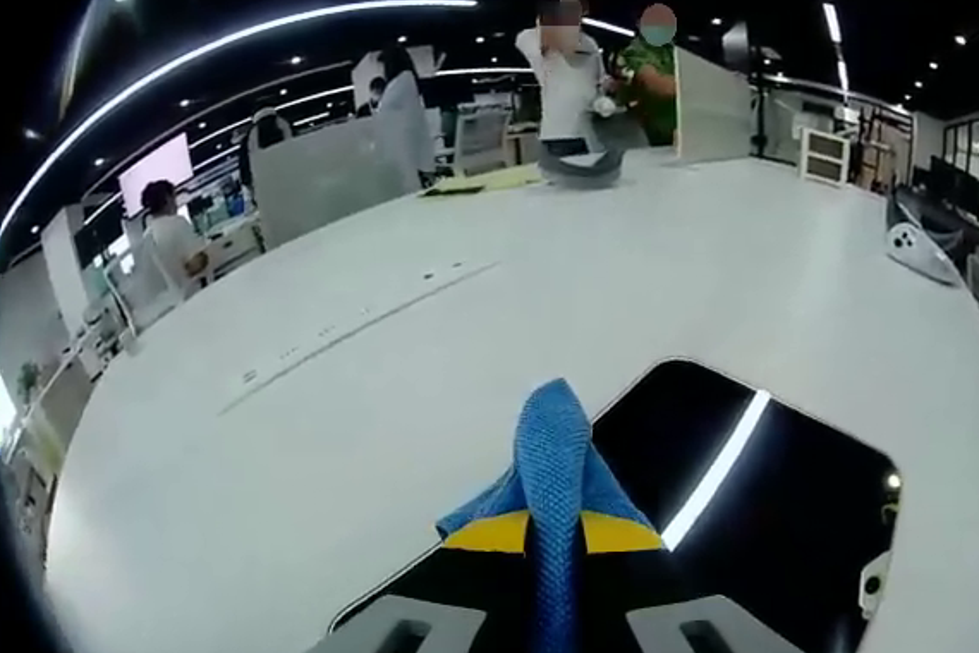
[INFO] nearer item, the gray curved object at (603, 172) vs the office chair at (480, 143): the gray curved object
